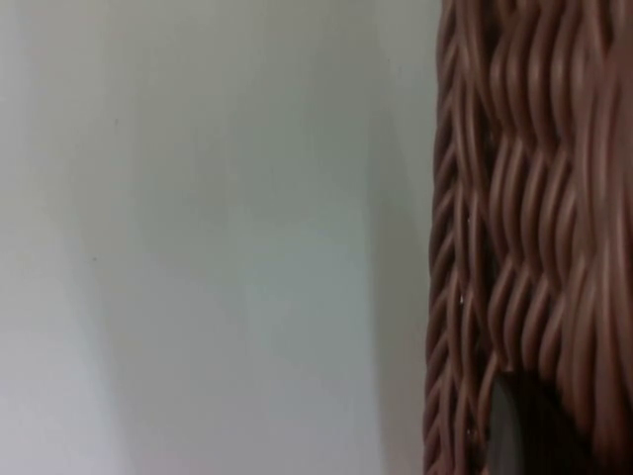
> The spot at pixel (64, 285) — depth, in cm? No need to be exact.
18 cm
> I'm trying to figure out if the spot at pixel (401, 116) or the spot at pixel (31, 244) is closer to the camera. Which?
The spot at pixel (31, 244)
> I'd like the distance from the camera to the spot at pixel (151, 176). Give it in cm. No need to be exact.
19 cm
